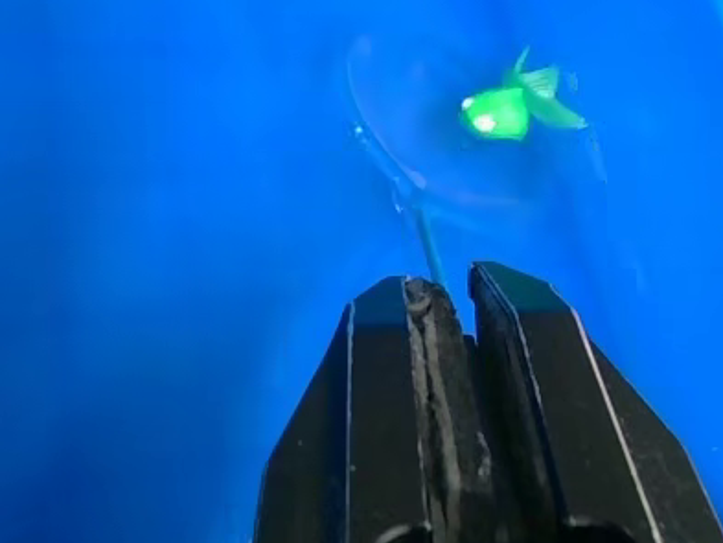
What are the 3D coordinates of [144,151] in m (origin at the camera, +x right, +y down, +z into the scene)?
(-0.046, -0.025, 0.153)

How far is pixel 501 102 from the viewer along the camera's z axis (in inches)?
7.39

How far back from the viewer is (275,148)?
6.56 inches

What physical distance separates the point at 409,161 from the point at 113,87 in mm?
71

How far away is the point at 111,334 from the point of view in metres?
0.137

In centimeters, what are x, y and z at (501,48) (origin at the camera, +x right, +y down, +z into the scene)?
(4.1, -6.5, 20.5)

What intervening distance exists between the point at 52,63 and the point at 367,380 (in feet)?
0.389

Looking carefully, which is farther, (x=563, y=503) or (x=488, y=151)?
(x=488, y=151)

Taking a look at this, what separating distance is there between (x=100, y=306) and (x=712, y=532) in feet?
0.371

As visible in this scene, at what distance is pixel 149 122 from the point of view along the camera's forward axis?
0.513 feet

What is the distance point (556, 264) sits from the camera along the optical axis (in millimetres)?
189

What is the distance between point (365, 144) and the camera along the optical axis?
177 millimetres

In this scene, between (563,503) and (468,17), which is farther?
(468,17)

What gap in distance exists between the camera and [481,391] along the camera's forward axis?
0.074 meters

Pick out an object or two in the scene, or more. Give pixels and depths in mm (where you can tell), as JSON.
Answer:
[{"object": "net", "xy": [420, 192]}, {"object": "green fish", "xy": [508, 111], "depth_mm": 189}]

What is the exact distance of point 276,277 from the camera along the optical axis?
15.6cm

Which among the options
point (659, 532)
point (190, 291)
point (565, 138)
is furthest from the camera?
point (565, 138)

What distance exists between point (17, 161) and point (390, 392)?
4.22 inches
